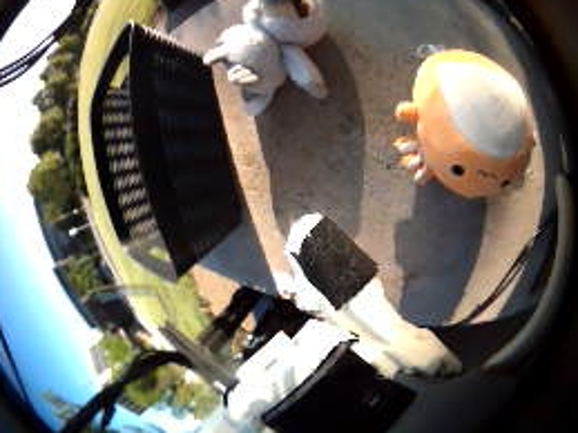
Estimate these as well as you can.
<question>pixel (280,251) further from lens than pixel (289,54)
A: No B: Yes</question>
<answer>B</answer>
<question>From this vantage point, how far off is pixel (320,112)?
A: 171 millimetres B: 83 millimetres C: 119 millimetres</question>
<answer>A</answer>
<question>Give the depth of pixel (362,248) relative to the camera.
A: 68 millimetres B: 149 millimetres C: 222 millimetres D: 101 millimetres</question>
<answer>C</answer>
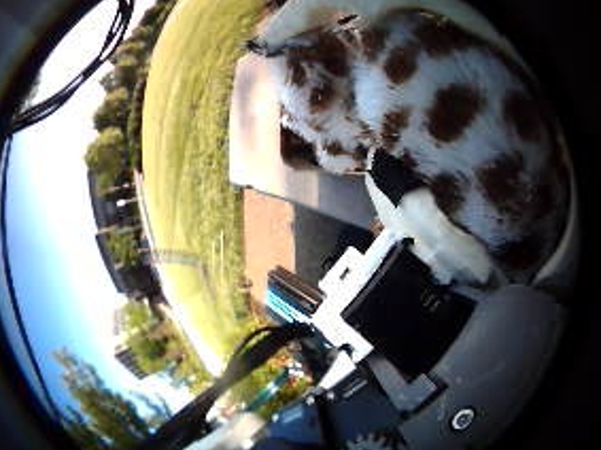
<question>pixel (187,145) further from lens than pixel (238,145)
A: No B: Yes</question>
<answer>B</answer>
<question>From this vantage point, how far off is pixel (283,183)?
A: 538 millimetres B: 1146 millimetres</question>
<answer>A</answer>
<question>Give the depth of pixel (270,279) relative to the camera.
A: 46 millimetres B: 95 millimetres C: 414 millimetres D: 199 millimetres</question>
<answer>C</answer>
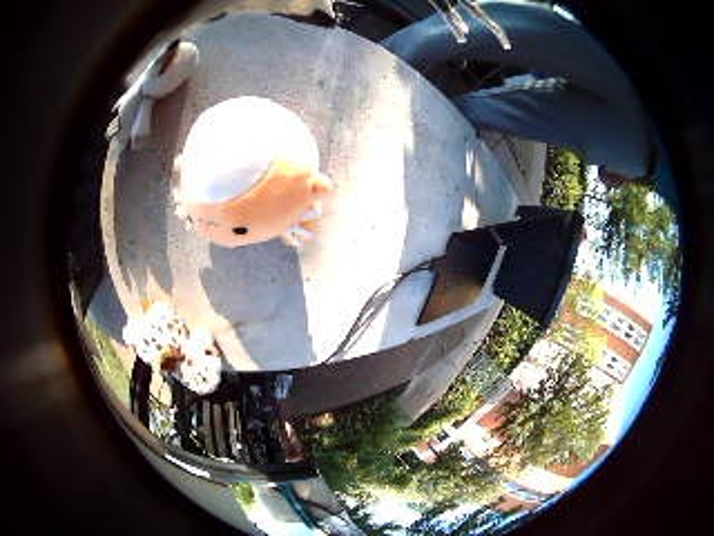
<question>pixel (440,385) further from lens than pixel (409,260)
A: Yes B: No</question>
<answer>A</answer>
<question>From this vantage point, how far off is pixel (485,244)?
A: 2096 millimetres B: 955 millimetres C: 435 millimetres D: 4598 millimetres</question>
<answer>C</answer>
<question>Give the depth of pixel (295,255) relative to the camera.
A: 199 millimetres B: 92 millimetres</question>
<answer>A</answer>
